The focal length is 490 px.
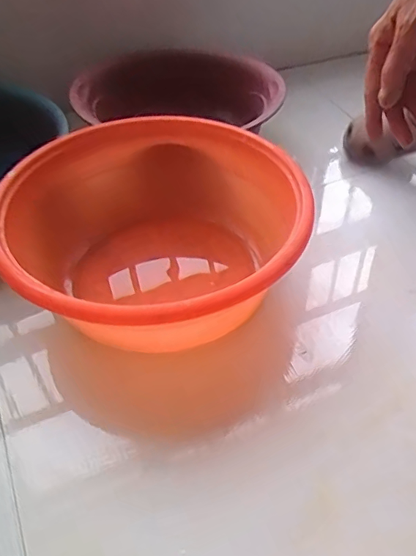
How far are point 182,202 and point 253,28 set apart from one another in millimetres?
581

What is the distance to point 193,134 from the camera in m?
0.771

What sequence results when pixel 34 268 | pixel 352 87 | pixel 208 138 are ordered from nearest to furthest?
pixel 34 268 → pixel 208 138 → pixel 352 87

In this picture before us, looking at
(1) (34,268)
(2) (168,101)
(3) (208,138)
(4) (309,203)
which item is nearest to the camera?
(4) (309,203)

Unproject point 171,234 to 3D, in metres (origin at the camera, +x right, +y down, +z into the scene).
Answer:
(-0.061, -0.073, 0.846)

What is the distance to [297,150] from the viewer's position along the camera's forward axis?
143.9 cm

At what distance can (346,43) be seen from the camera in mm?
1296

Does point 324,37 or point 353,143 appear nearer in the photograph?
point 353,143

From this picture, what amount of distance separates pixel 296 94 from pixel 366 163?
0.484 metres

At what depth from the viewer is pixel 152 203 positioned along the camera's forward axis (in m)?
0.824

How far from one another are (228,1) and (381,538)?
1.084 meters

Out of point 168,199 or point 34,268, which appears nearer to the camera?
point 34,268

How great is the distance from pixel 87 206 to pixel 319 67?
836mm

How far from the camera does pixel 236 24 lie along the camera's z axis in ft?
3.724

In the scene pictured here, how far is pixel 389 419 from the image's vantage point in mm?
548

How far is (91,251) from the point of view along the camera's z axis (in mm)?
771

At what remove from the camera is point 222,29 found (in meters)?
1.113

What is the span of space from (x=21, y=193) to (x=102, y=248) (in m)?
0.152

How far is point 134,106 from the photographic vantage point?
0.998m

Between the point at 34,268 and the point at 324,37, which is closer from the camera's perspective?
the point at 34,268

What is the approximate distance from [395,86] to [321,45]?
0.971m

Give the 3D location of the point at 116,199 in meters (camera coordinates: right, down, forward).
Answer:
(-0.144, -0.123, 0.798)

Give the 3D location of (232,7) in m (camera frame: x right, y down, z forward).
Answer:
(0.058, -0.593, 1.117)
